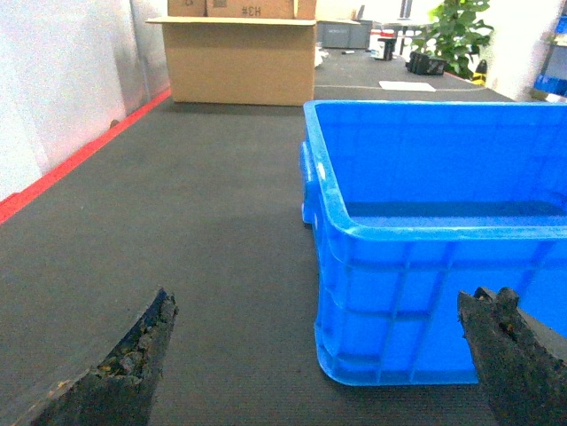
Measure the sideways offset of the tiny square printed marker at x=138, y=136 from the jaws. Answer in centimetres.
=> No tiny square printed marker in this image
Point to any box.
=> x=426, y=266
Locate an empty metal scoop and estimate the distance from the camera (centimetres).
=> Not in the image
